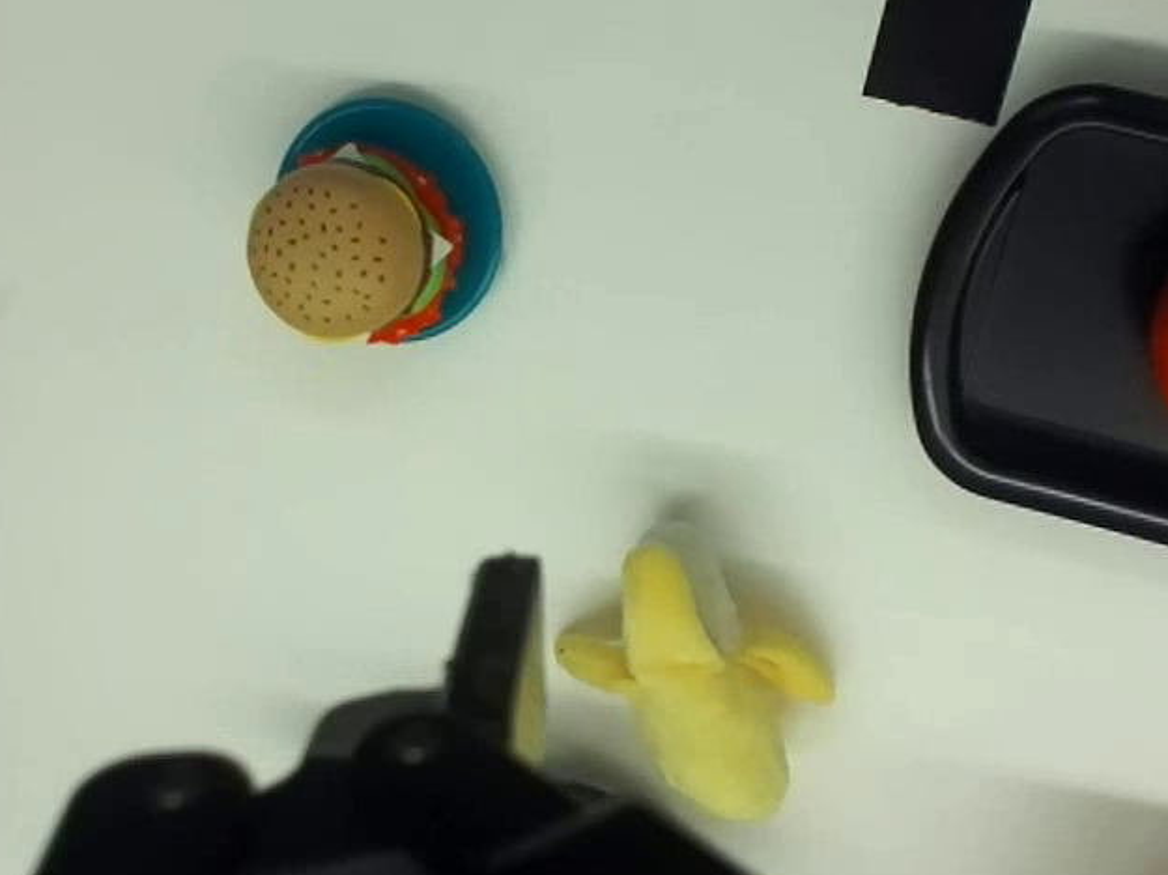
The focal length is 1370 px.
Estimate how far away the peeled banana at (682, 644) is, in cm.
57.1
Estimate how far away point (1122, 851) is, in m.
0.572
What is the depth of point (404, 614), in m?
0.625
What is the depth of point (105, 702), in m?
0.684
